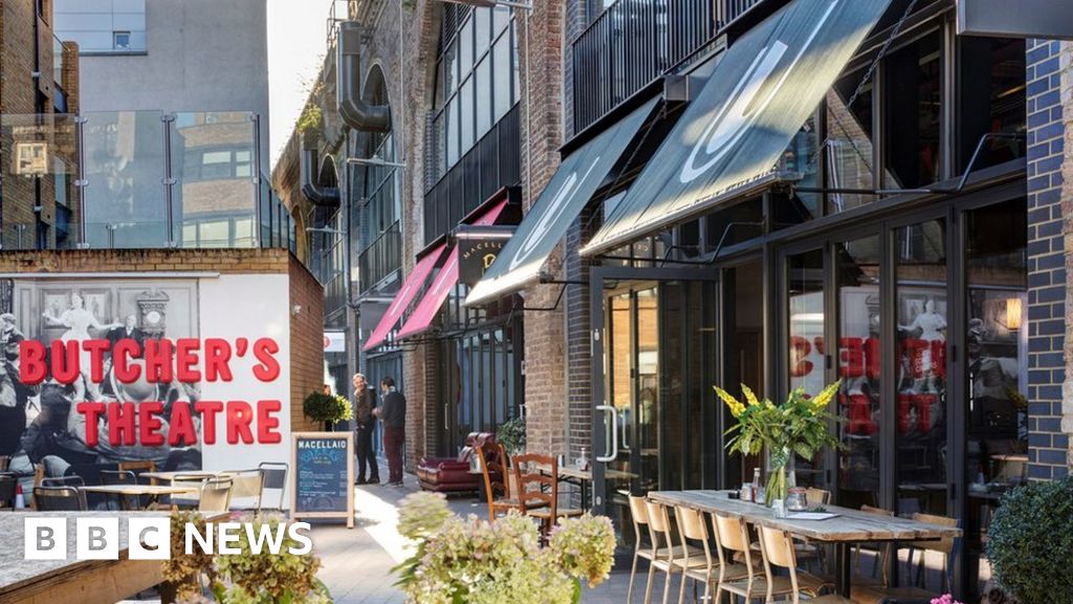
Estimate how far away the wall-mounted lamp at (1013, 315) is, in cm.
641.8
